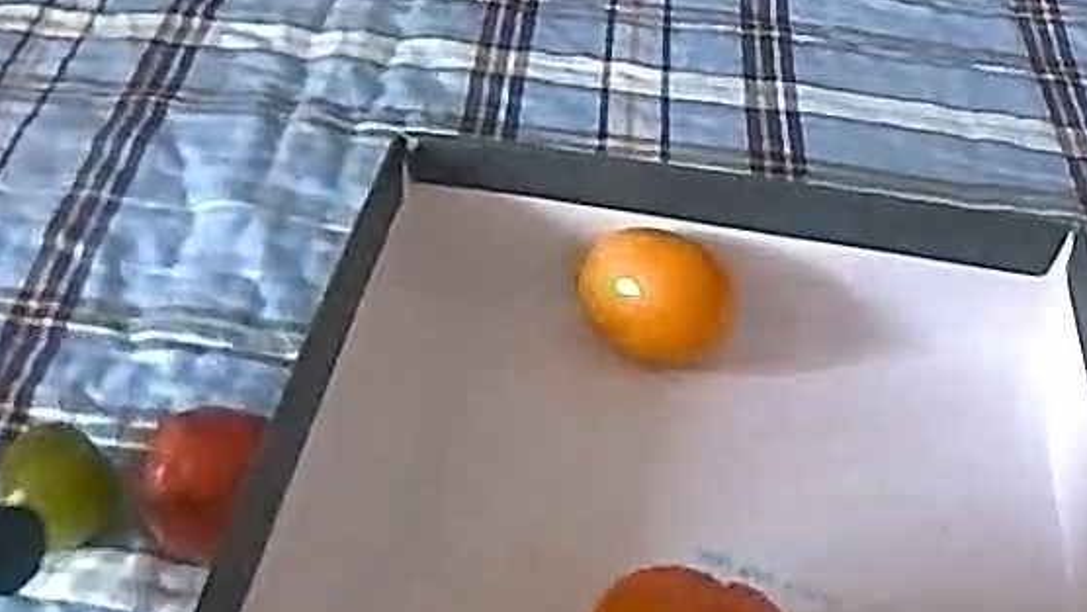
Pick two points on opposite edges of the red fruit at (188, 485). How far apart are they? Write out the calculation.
Physical size ~ 3.3 cm
Opposite edges: (162, 550), (219, 408)
Size in the image = sqrt((219 - 162)**2 + (550 - 408)**2) = 153 px
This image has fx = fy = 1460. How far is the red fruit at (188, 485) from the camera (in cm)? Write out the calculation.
Distance from the camera = focal length * physical size / size in the image = 1460 * 3.3 / 153 = 31.5 cm
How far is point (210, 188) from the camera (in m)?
0.404
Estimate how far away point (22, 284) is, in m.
0.372
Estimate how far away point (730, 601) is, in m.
0.256
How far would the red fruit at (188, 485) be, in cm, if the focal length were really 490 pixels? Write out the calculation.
Distance from the camera = focal length * physical size / size in the image = 490 * 3.3 / 153 = 10.6 cm
